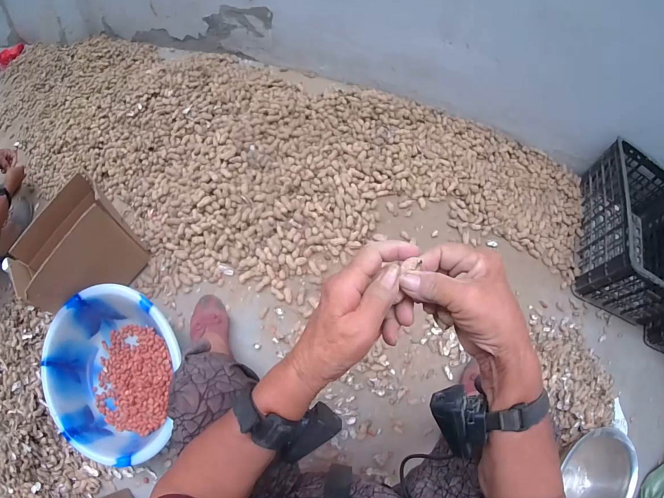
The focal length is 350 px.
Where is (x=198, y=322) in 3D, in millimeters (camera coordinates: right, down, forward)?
(-278, 149, 678)

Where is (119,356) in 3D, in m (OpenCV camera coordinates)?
(-0.479, 0.231, 0.650)

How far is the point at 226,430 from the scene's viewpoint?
25.5 centimetres

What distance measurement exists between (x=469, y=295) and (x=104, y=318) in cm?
77.2

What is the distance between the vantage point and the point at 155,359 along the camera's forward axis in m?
0.666

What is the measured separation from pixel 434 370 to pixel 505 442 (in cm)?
48.7

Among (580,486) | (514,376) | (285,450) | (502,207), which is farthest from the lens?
(502,207)

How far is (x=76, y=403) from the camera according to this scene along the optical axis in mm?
545

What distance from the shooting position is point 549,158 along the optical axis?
0.915 meters

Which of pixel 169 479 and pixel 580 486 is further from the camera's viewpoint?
pixel 580 486

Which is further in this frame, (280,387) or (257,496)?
(257,496)

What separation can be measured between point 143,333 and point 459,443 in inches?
26.88

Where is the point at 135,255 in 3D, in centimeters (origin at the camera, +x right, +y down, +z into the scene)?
(-46.2, 1.1, 73.0)

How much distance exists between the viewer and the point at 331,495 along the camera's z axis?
12.81 inches

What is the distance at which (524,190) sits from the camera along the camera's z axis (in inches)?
34.89

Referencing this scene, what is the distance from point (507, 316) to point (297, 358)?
164mm

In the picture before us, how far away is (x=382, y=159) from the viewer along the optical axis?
0.884 m

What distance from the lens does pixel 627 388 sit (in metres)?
0.649

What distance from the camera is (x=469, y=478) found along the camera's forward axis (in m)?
0.308

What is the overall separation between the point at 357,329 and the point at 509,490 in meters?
0.213

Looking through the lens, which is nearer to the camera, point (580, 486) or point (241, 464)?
point (241, 464)

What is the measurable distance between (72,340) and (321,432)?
24.94 inches

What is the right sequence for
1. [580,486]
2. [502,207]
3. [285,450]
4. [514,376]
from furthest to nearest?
[502,207]
[580,486]
[285,450]
[514,376]
